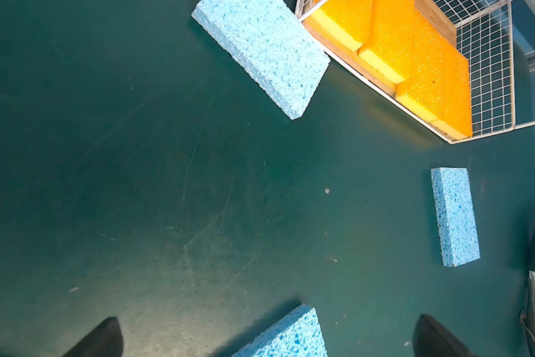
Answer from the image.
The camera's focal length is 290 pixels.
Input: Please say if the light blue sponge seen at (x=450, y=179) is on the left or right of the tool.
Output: Right, judging by the image.
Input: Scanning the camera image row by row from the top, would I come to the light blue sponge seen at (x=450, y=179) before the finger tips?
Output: Yep.
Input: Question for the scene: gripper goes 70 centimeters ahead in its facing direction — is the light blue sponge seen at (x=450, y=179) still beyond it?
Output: nope
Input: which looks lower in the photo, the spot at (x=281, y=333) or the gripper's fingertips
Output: In the photo, the spot at (x=281, y=333) appears lower than the gripper's fingertips.
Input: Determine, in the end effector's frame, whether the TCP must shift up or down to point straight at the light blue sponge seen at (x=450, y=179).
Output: The gripper should go down.
